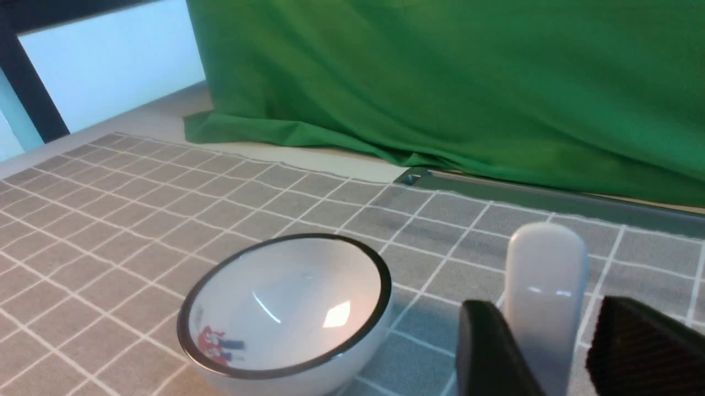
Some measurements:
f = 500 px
The camera's distance to the spoon at x=544, y=286 comes out to 4.7 inches.
Taking depth into account, the point at x=96, y=93 and the spoon at x=544, y=286 are 65.1 inches apart.
Of the point at x=495, y=286 and the point at x=128, y=55, the one with the larger depth is the point at x=128, y=55.
From where the picture was taken, the point at x=348, y=336 is about 9.8 inches away.
The point at x=164, y=217 is at a depth of 18.5 inches.
From the camera's viewpoint, the farther of the point at x=42, y=61 and the point at x=12, y=325 is the point at x=42, y=61.
